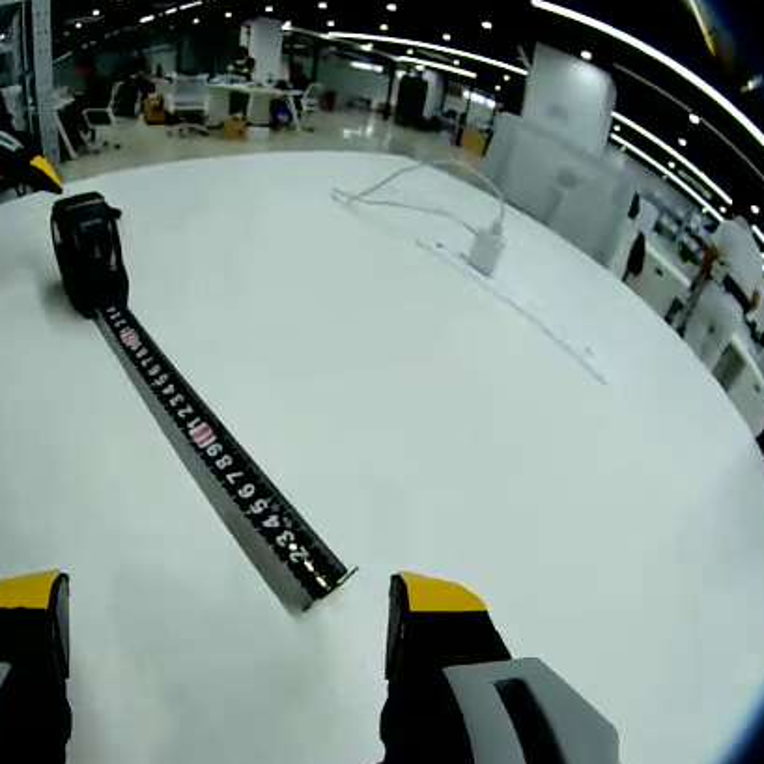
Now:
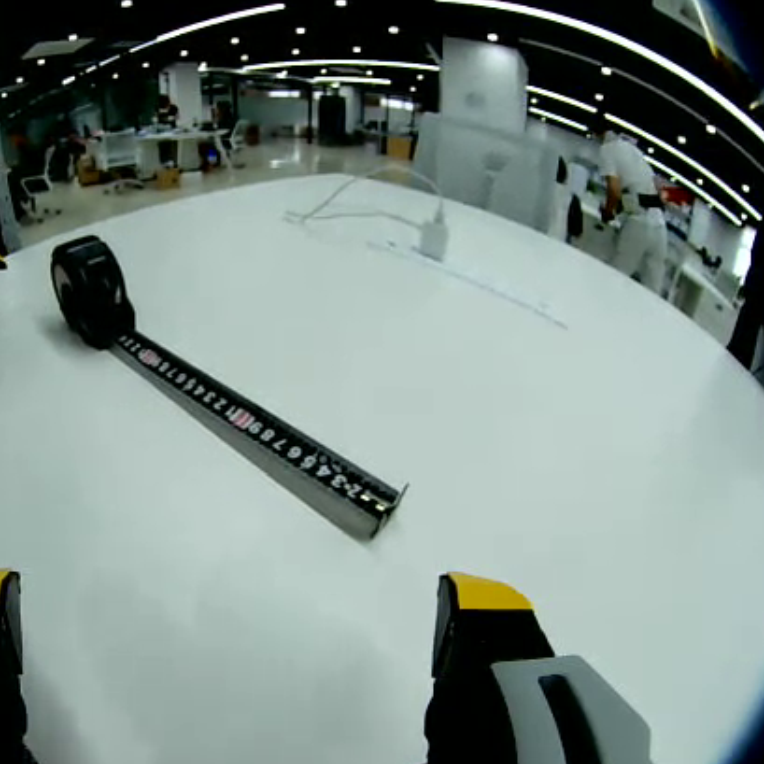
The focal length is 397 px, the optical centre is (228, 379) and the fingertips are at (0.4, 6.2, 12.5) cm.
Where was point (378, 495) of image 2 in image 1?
[323, 567]
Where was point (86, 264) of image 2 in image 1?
[80, 226]
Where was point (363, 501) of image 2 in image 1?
[304, 570]
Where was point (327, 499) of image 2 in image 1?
[267, 556]
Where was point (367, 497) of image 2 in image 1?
[310, 566]
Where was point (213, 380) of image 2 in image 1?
[184, 381]
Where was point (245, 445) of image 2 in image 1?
[197, 468]
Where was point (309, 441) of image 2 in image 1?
[265, 482]
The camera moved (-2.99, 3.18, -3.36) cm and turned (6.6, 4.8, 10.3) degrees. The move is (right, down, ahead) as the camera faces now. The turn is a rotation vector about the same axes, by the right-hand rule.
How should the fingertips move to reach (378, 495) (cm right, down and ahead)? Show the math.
In image 1: (323, 567)
Lens distortion: noticeable, but triangulation still works here
With the camera's turn undone = (323, 567) rotated by (-6.6, -4.8, -10.3) degrees = (331, 603)
Disparity in y = 603 - 495 = 108 px
Pixels from centre = 603 - 379 = 224 px
Depth = (focal length × move down - pixels from centre × move ahead) / disparity = (397 × 3.18 - 224 × (-3.36)) / 108 = (1262.46 - (-752.64)) / 108 = 2015.1 / 108 = 18.7 cm
Right of the camera ≈ 7.7 cm
Down from the camera ≈ 5.9 cm
Offset = (right, down, depth) - fingertips = (7.7, 5.9, 18.7) - (0.4, 6.2, 12.5) = (7.3, -0.3, 6.2) cm
Would the fingertips close on that exact spot? no
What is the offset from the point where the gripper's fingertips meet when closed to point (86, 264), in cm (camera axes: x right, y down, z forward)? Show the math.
In image 1: (80, 226)
Lens distortion: too large to triangulate
Estimated depth ≈ 29.3 cm
Right of the camera ≈ -11.3 cm
Down from the camera ≈ -9.2 cm
Offset = (right, down, depth) - fingertips = (-11.3, -9.2, 29.3) - (0.4, 6.2, 12.5) = (-11.7, -15.4, 16.8) cm
Would the fingertips close on that exact spot? no
